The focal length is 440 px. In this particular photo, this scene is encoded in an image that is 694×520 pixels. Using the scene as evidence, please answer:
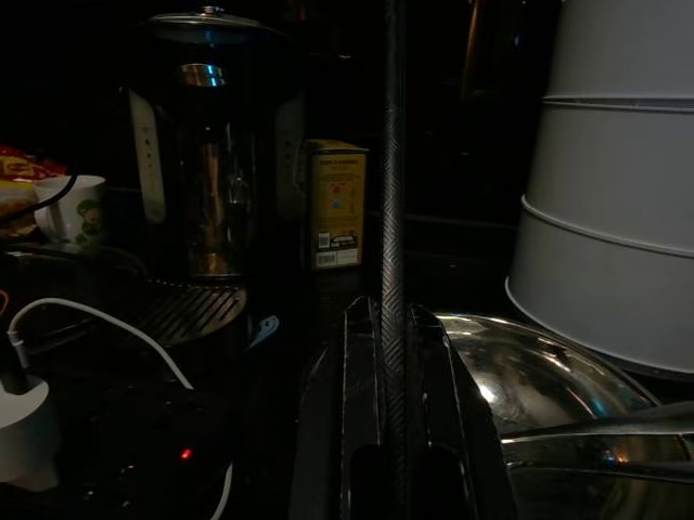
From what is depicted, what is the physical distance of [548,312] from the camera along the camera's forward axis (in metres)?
0.405

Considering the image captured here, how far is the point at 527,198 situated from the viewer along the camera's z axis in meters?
0.431

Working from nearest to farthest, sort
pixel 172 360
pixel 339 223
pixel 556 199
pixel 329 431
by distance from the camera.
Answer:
pixel 329 431
pixel 172 360
pixel 556 199
pixel 339 223

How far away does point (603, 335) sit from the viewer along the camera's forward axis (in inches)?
14.61

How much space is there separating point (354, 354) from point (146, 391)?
0.778 ft

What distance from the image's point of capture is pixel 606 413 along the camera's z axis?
0.222m

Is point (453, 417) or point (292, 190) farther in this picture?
point (292, 190)

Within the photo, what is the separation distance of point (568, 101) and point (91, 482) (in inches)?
16.49

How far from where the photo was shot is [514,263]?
45.6cm

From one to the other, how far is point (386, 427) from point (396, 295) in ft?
0.096

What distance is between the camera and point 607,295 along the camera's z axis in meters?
0.363

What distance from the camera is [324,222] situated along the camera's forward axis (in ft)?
1.656

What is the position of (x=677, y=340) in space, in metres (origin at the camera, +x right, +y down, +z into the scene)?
(0.254, 0.066, 0.346)

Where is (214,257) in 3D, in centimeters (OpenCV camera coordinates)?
(-12.3, 0.0, 39.8)

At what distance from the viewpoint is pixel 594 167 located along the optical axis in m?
0.353

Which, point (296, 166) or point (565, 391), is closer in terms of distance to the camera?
point (565, 391)

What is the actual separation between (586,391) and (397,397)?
199mm

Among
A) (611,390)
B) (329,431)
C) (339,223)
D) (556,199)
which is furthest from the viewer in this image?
(339,223)

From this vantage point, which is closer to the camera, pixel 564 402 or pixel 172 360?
pixel 564 402

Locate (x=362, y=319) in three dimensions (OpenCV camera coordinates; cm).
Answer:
(0.2, 1.3, 9.1)

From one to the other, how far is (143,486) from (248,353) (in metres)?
0.161

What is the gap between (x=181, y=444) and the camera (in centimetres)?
23.8

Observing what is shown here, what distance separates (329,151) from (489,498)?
44.9 cm
